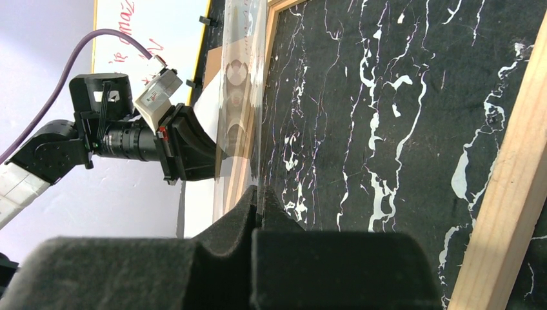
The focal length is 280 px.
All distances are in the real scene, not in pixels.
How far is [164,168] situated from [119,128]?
81 mm

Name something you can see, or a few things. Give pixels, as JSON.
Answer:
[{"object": "clear pane", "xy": [239, 84]}]

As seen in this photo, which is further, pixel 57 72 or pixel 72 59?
pixel 57 72

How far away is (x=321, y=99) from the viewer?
275mm

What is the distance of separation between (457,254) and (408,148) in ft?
0.230

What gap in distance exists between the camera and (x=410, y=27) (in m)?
0.195

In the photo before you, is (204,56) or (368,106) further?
(204,56)

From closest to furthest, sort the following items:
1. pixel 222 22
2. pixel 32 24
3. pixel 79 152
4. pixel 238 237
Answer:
pixel 238 237 → pixel 79 152 → pixel 222 22 → pixel 32 24

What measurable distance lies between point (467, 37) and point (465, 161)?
72mm

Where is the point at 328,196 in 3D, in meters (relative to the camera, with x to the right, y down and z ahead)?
(0.049, 0.035, 0.255)

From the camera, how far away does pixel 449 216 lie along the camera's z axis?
0.161m

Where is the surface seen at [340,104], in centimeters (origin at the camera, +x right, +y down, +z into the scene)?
(6.0, -4.7, 25.1)

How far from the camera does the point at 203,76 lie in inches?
26.83

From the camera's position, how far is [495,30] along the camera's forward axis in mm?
149

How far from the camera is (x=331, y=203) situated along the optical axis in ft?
0.819

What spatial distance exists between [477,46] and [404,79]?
4.6 cm

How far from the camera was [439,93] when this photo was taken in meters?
0.172

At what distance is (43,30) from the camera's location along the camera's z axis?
677 mm
